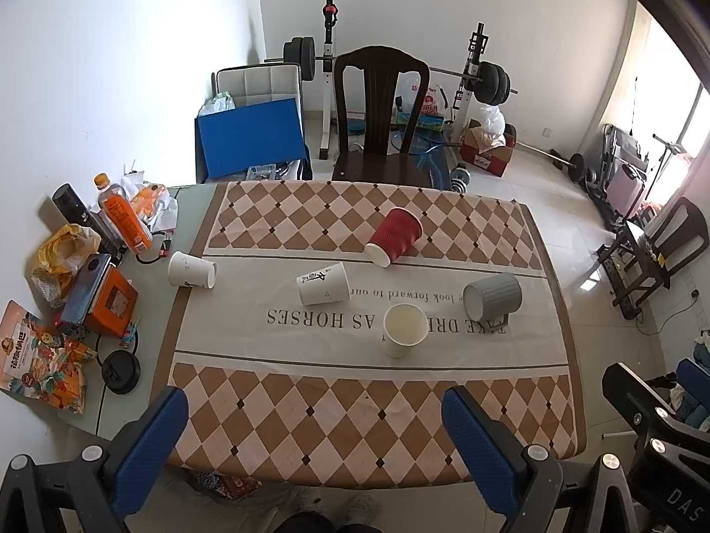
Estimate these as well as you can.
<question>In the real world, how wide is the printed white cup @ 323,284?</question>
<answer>6 centimetres</answer>
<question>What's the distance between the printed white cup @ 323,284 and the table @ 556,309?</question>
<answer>57 centimetres</answer>
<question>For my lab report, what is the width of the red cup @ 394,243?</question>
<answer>8 centimetres</answer>
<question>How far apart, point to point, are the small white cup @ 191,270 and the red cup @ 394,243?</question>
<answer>41 centimetres</answer>
